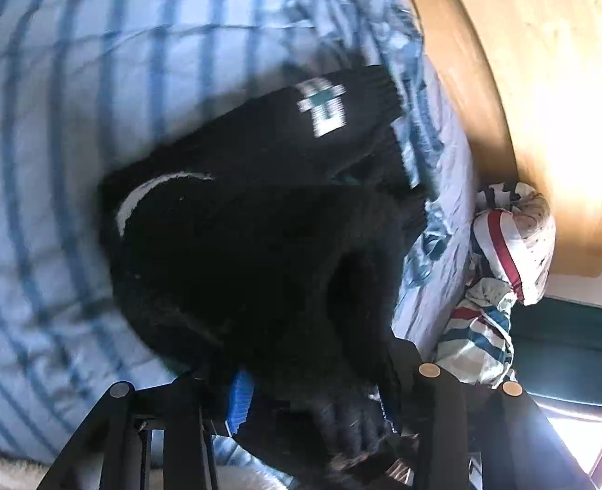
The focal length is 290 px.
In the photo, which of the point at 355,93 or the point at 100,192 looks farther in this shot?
the point at 355,93

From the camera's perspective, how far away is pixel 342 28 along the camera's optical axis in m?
0.283

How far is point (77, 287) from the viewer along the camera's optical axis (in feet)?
0.540

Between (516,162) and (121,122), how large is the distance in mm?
714

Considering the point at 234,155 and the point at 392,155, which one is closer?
the point at 234,155

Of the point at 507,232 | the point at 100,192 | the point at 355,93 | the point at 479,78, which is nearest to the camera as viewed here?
the point at 100,192

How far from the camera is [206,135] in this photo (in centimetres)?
20.2

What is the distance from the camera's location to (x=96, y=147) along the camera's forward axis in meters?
0.156

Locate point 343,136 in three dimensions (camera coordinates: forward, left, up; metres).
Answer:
(0.279, -0.044, 0.113)

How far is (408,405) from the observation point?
67 mm

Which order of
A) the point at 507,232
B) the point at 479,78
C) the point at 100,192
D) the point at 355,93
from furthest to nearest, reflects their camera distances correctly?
the point at 507,232, the point at 479,78, the point at 355,93, the point at 100,192

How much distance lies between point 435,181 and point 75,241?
48.7 cm

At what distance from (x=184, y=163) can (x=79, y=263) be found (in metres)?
0.112

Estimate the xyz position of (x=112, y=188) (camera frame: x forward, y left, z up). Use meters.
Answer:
(0.171, 0.138, 0.040)

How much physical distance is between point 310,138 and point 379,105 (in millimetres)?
120

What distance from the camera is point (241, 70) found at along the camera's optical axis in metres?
0.211

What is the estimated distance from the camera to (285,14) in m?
0.239

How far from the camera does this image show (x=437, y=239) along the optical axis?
0.493 meters

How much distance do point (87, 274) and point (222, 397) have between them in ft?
0.552

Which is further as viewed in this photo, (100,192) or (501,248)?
(501,248)

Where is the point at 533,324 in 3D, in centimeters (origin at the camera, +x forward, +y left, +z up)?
(85.4, -96.5, -34.3)

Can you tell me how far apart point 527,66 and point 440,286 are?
0.486 meters

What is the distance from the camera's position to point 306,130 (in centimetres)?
24.8
